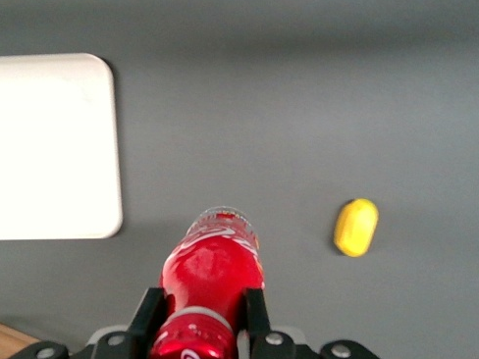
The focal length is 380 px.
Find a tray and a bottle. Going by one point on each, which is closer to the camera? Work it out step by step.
Tray: at (8, 144), depth ≈ 55.8 cm
Bottle: at (209, 278), depth ≈ 15.4 cm
Depths: 15.4 < 55.8
Closer to the camera: bottle
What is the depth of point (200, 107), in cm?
54.7
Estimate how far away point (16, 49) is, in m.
0.54
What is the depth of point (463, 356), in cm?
58.7
